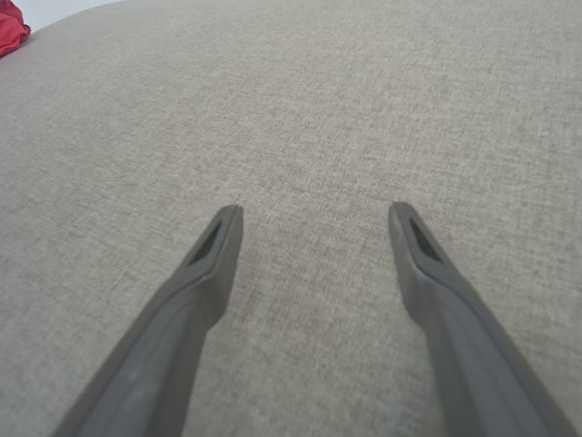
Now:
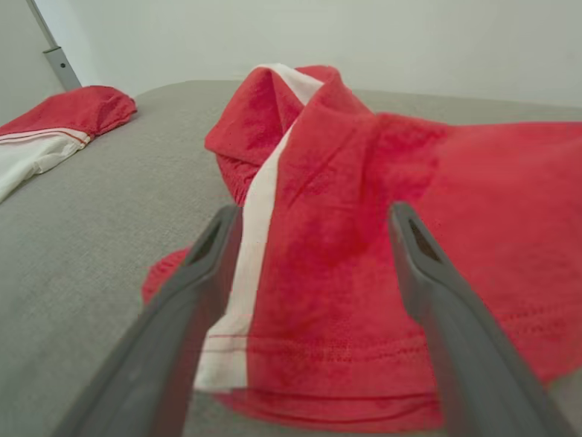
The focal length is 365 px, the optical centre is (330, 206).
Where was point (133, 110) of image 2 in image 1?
[22, 33]
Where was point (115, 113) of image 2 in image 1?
[0, 38]
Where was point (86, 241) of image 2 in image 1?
out of view
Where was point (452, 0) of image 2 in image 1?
out of view
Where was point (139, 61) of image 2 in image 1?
out of view
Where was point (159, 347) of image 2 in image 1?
on the gripper
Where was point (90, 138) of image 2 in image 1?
out of view
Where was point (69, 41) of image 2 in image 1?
out of view
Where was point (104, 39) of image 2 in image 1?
out of view
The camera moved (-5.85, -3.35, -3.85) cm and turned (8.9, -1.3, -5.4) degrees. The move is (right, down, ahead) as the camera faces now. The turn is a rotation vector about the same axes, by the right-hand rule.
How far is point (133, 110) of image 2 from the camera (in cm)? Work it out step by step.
In image 1: (22, 33)
Lens distortion: too large to triangulate
Estimated depth ≈ 43.7 cm
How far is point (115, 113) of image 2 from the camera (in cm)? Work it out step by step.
In image 1: (0, 38)
Lens distortion: too large to triangulate
Estimated depth ≈ 42.0 cm
